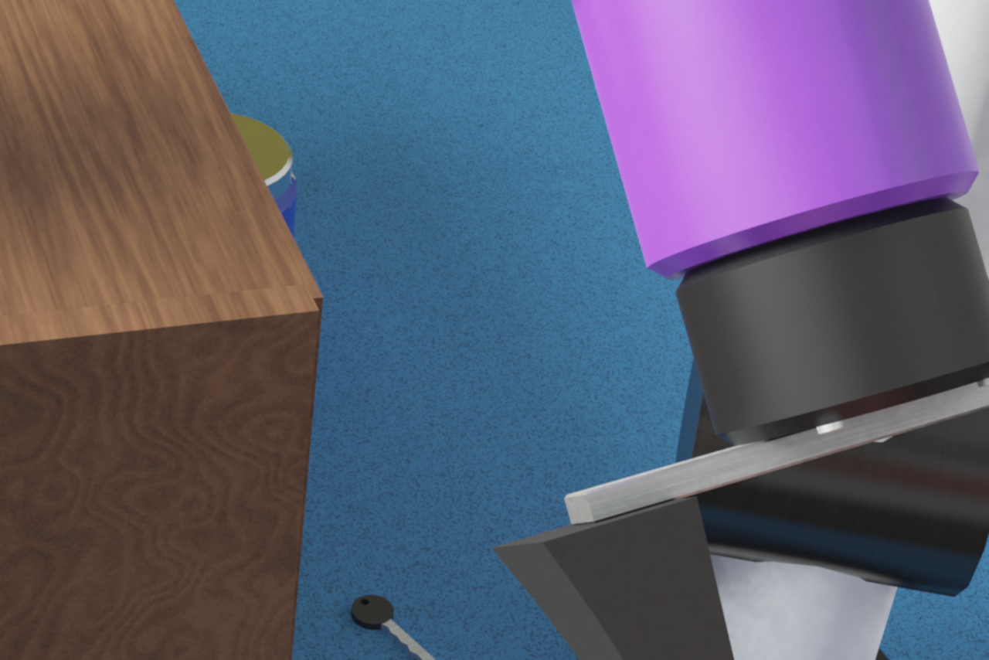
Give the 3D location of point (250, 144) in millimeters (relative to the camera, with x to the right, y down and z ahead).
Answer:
(-123, -94, 1052)

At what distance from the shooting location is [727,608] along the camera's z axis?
0.829 m

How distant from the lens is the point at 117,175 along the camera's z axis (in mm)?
674

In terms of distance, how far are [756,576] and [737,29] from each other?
465 mm

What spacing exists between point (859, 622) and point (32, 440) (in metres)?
0.358

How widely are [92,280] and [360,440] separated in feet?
1.438

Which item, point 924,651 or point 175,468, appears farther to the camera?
point 924,651

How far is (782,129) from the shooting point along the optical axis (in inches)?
14.66

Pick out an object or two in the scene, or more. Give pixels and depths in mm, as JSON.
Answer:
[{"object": "key", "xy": [382, 618], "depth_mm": 943}]

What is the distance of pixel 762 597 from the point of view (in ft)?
2.666

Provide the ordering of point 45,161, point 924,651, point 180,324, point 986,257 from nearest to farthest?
point 180,324
point 45,161
point 986,257
point 924,651

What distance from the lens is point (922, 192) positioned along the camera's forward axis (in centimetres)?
37.8

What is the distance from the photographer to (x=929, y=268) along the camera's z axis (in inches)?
14.87

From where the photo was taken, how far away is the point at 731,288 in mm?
383

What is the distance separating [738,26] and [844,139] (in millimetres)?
28

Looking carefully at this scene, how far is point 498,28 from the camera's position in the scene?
1448mm

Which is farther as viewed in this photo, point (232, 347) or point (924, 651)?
point (924, 651)

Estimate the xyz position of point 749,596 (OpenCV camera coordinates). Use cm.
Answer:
(10.0, 10.4, 81.7)
